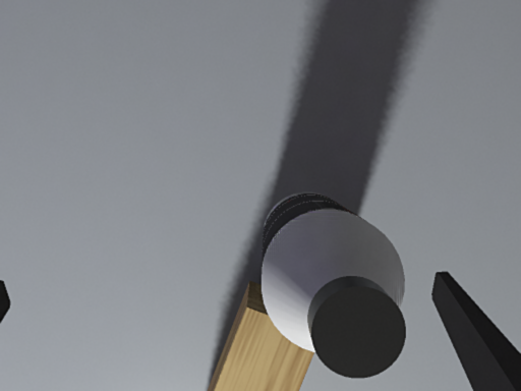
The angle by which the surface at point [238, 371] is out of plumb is 90 deg.
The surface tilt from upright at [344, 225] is 27 deg.
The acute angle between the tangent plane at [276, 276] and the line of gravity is 26 deg.
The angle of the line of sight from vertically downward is 5 deg.
